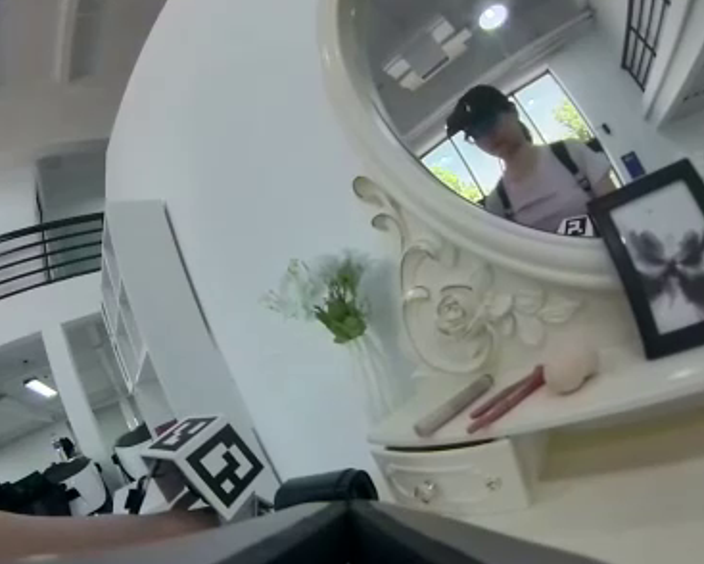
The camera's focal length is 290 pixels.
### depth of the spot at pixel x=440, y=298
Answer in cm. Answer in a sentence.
The scene depth at the spot at pixel x=440, y=298 is 35.9 cm.

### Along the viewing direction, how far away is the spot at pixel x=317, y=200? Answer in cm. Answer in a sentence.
From where the picture was taken, the spot at pixel x=317, y=200 is about 55.4 cm away.

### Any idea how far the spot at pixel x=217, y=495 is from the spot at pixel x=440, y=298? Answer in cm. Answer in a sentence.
The segment joining the spot at pixel x=217, y=495 and the spot at pixel x=440, y=298 has a length of 31.9 cm.

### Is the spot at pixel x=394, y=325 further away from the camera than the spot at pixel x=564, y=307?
Yes.

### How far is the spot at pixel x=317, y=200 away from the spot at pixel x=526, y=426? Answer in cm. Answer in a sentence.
The vector from the spot at pixel x=317, y=200 to the spot at pixel x=526, y=426 has a length of 49.4 cm.

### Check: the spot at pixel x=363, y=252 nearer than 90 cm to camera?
Yes.

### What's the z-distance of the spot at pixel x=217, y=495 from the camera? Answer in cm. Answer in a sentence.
The camera sees the spot at pixel x=217, y=495 at a depth of 16.4 cm.

